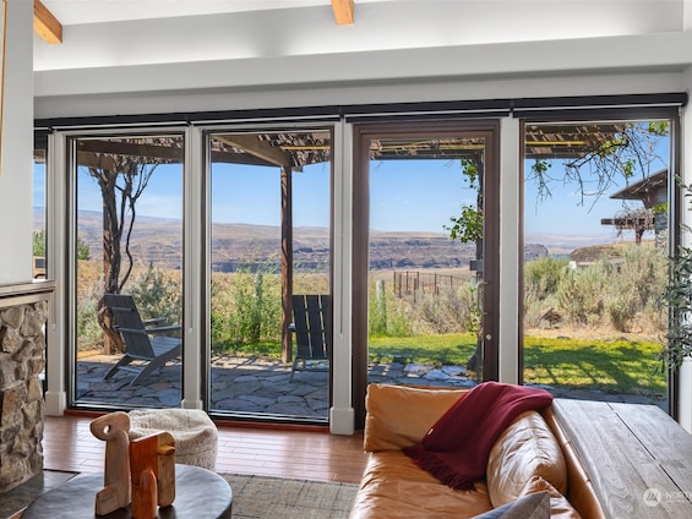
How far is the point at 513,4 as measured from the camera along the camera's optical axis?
389 cm

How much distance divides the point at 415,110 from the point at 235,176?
4.87 ft

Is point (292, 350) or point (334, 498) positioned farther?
point (292, 350)

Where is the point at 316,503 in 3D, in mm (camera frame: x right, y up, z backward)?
(-159, -1317, -2985)

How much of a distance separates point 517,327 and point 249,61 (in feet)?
8.95

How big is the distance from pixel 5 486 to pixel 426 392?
2.44 metres

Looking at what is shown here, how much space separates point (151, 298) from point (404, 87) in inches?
102

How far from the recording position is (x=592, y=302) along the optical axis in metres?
3.95

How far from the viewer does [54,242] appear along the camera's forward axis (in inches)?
179

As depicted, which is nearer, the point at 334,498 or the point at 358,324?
the point at 334,498

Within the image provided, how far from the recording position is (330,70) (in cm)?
393

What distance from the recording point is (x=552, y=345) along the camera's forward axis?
401cm

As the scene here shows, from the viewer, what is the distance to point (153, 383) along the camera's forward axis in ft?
14.8

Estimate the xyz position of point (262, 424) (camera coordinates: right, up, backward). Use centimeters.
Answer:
(-64, -126, -424)

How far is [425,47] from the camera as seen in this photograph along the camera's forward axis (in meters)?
3.92

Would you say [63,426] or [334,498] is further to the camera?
[63,426]

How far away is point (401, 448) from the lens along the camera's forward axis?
8.55 feet

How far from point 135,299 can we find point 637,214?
3876 millimetres

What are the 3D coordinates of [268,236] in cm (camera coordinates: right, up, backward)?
(-60, 18, -432)

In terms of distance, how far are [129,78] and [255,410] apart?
273 cm

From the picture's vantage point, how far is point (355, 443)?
3.90m
